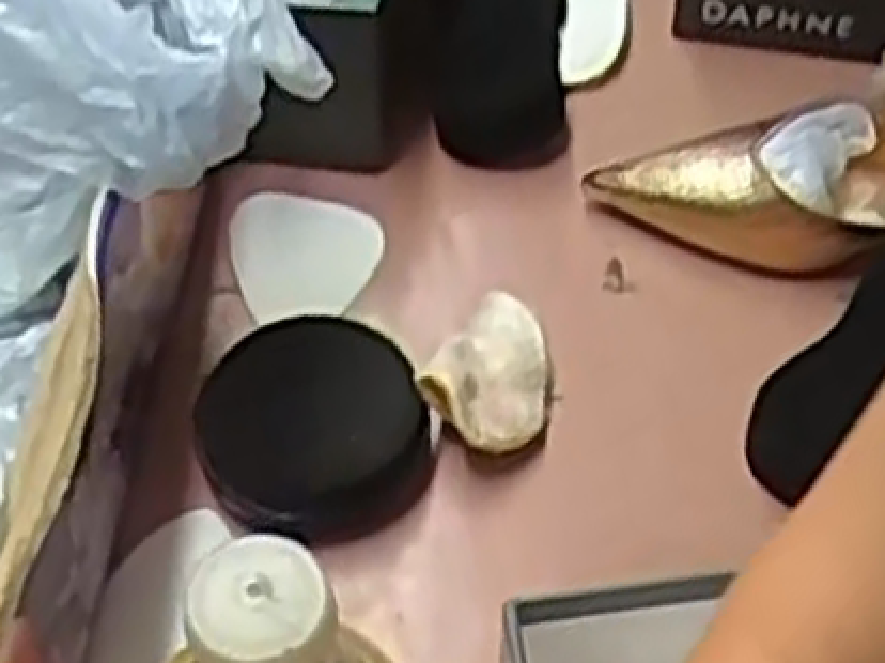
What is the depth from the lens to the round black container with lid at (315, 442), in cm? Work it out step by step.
Opposite edges: (194, 428), (431, 428)
Real size across the view ≈ 9.8 cm
Size in the image = 431 - 194 = 237 px
Focal length ≈ 1610 px
Depth = focal length · real size / size in the image = 1610 · 9.8 / 237 = 66.6 cm
